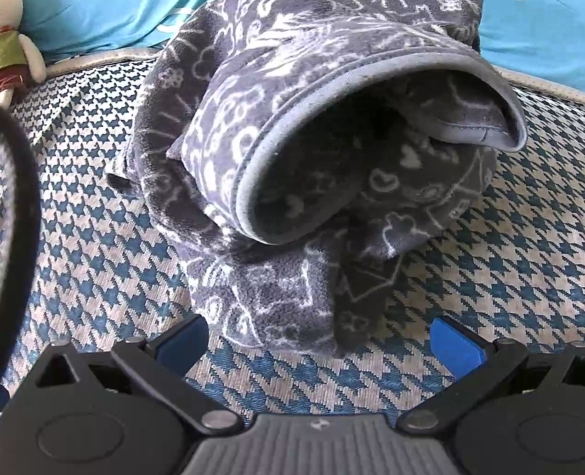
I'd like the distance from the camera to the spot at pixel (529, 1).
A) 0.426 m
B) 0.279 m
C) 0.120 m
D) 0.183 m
B
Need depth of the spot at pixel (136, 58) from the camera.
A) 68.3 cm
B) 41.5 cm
B
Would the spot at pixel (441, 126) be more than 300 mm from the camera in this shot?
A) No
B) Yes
A
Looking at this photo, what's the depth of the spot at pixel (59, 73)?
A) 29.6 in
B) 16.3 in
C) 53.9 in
B
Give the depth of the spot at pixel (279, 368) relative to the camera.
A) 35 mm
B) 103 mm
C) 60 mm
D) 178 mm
D
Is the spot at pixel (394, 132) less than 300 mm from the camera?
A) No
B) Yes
B
